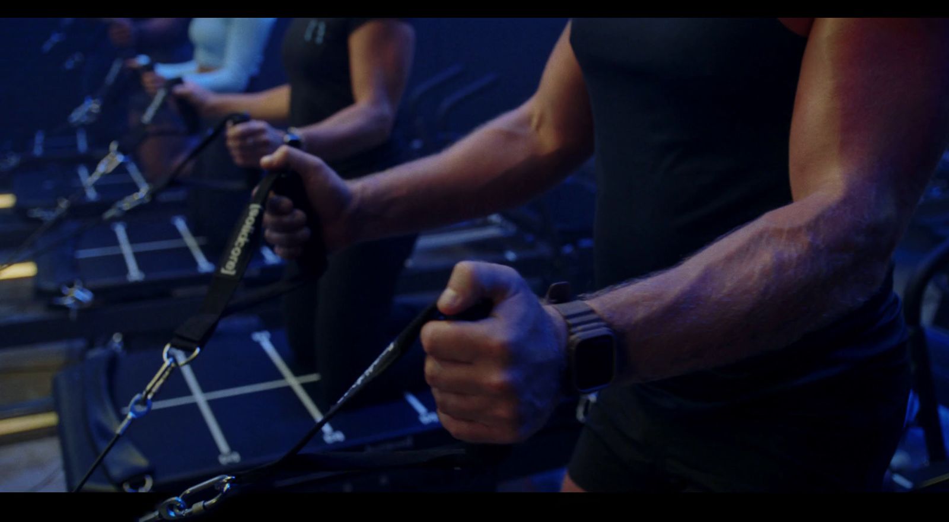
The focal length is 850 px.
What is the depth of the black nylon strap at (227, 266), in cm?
136.6
